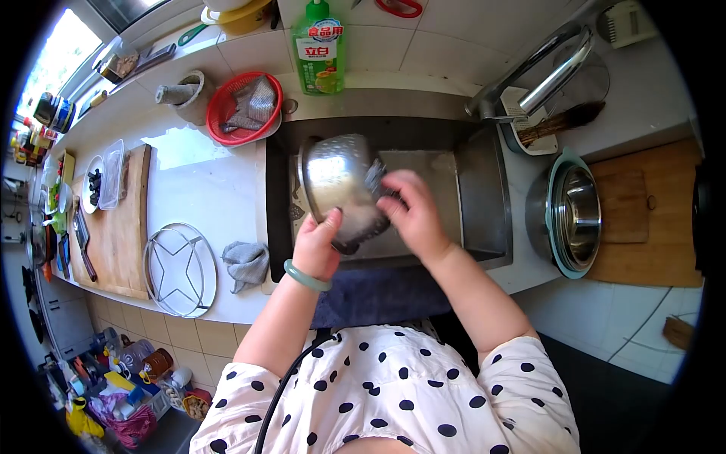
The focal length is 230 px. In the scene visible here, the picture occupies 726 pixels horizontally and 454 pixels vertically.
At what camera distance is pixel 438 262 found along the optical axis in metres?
0.285

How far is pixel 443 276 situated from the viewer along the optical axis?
28.6 centimetres

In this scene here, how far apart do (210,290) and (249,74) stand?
471 mm

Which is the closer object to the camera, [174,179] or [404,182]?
[404,182]

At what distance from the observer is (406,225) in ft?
0.931

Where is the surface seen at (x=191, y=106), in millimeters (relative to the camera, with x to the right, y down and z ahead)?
(-333, -225, 341)

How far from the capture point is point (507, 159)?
19.31 inches

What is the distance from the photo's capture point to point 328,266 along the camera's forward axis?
1.035 ft

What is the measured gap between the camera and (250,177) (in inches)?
17.17

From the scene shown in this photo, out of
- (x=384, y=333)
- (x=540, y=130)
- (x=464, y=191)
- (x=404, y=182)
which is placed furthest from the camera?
(x=464, y=191)

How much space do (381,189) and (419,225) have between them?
6.6cm

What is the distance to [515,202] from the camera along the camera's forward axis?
48.5 cm

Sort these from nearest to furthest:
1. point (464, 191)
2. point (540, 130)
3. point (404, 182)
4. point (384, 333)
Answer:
point (404, 182) < point (384, 333) < point (540, 130) < point (464, 191)

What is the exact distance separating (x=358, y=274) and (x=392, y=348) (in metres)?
0.170

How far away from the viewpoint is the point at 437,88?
1.637ft

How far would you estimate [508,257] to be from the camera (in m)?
0.483

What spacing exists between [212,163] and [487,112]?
24.50 inches

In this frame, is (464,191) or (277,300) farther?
(464,191)

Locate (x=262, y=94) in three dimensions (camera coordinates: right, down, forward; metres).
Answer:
(-0.186, -0.246, 0.389)

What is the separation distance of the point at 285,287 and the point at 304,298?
29mm

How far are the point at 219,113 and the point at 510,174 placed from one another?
71.4 cm

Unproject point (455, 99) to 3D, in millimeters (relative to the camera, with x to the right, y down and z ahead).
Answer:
(266, -320, 528)
